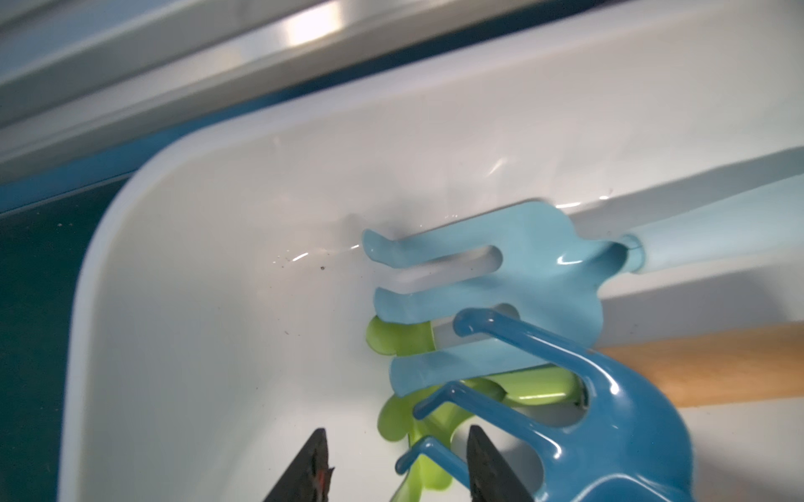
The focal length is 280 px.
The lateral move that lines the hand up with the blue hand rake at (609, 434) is 7.0 cm to the right.
